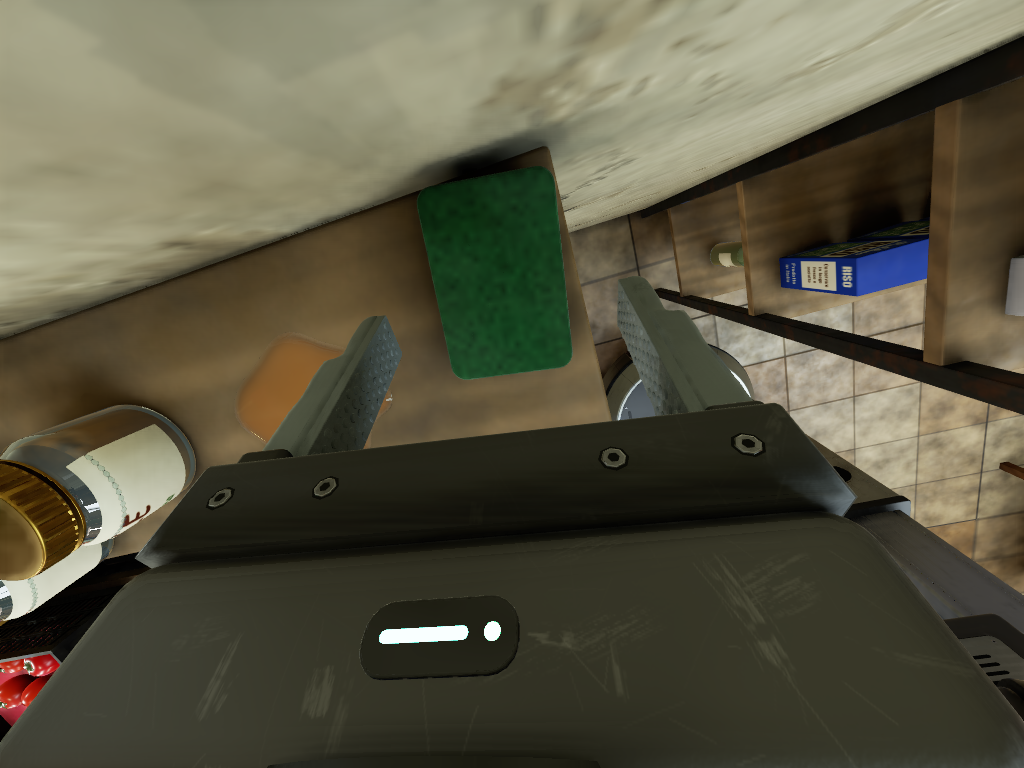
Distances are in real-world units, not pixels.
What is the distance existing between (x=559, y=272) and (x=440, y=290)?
5.9 centimetres

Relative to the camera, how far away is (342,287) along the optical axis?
0.713ft

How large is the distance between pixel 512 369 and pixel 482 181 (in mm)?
89

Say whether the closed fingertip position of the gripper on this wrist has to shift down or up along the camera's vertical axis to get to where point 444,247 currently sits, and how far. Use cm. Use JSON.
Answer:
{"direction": "up", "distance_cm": 3.9}

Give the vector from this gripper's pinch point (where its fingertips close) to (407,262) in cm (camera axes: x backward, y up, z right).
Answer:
(-6.0, 4.3, -5.6)

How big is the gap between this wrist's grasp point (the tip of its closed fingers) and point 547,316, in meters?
0.040

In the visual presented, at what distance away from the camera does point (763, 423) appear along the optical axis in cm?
6.0

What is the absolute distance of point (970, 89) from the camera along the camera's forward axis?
0.326 meters

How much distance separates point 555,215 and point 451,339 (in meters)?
0.078

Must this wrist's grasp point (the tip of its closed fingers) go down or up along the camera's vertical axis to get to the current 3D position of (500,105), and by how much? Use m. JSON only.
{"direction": "up", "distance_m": 0.072}

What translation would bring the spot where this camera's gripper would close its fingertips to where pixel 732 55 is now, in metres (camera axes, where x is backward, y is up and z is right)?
(0.000, 0.108, 0.094)

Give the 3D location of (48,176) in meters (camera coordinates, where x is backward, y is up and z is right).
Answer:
(-0.092, 0.052, -0.115)

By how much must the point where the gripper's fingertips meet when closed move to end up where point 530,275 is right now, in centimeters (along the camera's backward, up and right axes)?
(-2.7, 2.6, 1.3)

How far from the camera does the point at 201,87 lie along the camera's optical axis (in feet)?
0.255

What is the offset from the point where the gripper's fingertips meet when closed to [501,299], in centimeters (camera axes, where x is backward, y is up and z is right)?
(-3.2, 1.5, -0.1)

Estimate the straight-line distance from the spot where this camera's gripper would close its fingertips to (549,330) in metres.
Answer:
0.042

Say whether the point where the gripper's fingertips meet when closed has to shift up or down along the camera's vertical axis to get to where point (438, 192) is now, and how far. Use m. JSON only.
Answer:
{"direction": "up", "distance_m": 0.061}

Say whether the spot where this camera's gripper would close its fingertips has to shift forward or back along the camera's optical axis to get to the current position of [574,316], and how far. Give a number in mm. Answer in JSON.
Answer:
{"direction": "forward", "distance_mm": 64}

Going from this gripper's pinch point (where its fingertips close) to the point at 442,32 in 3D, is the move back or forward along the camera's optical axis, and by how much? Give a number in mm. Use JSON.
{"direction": "back", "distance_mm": 67}

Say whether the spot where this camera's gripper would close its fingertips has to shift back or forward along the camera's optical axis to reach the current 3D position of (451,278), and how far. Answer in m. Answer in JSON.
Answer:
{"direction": "forward", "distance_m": 0.030}
